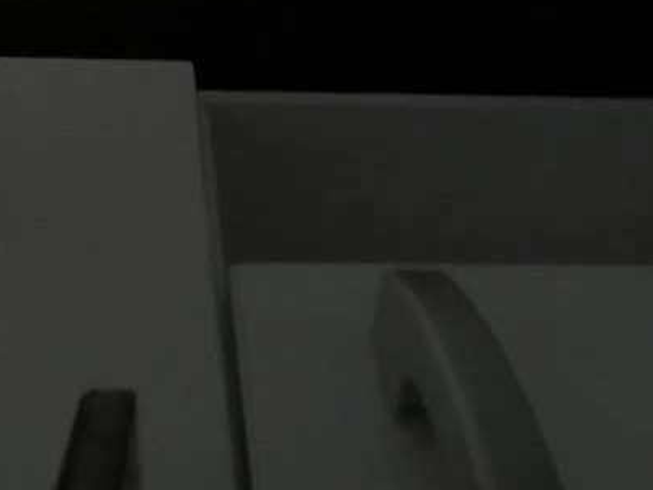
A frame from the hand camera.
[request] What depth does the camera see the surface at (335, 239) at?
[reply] 359 mm
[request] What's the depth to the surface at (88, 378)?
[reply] 232 mm
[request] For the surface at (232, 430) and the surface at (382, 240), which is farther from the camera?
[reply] The surface at (382, 240)
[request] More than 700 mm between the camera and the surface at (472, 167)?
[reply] No
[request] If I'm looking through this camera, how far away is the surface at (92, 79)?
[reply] 342 mm
